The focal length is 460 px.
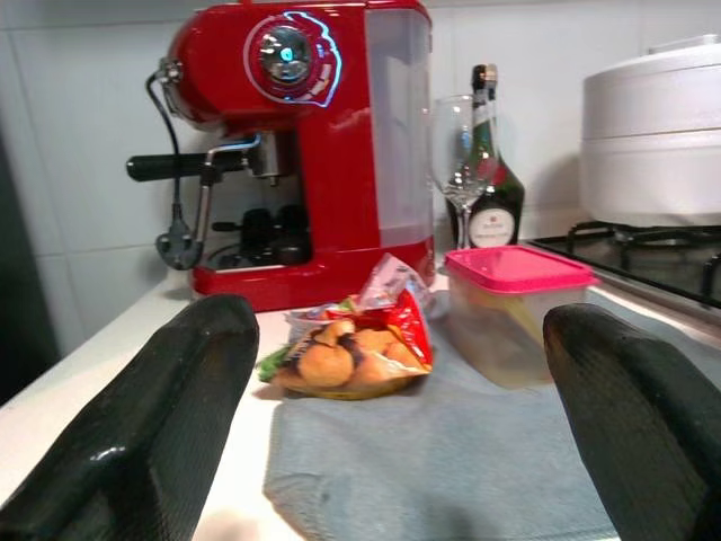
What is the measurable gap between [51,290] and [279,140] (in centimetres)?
40.2

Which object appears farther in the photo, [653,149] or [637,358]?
[653,149]

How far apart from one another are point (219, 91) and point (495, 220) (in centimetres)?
34.3

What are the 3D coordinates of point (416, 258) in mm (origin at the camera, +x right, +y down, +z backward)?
(54, -13, -466)

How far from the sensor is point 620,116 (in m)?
0.47

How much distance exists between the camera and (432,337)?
31.9cm

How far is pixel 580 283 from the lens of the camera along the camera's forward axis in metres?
0.25

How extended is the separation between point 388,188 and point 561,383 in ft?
1.19

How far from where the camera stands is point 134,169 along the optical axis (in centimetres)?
47.7

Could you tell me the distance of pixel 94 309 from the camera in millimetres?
636

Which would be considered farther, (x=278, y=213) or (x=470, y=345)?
(x=278, y=213)

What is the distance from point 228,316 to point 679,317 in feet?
1.21

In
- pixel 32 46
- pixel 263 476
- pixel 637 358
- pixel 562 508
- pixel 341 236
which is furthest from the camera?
pixel 32 46

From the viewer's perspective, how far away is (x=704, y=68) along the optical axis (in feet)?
1.38

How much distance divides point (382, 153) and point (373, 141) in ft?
0.05

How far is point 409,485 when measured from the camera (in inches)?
7.25

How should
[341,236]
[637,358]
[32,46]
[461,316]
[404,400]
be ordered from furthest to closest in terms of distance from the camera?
[32,46]
[341,236]
[461,316]
[404,400]
[637,358]

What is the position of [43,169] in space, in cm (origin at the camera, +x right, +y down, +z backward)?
(-41.4, -13.2, -59.1)

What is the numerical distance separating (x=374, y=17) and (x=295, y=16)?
0.07 meters

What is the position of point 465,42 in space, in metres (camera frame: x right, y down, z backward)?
(0.140, -0.313, -0.624)

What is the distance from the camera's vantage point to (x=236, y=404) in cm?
9.3

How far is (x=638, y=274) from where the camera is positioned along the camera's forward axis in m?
0.42

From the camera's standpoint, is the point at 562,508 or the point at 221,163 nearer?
the point at 562,508
